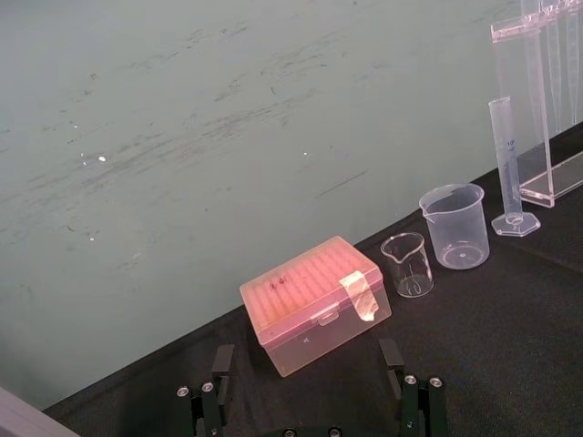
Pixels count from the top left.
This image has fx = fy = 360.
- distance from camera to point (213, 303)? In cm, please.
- 70.7 centimeters
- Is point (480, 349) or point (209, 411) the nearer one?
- point (209, 411)
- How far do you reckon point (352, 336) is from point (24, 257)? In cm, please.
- 56.1 centimeters
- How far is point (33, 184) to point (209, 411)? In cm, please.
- 58.0 centimeters
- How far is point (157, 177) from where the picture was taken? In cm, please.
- 60.5 centimeters
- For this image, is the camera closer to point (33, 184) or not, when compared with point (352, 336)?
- no
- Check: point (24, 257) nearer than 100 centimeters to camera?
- yes
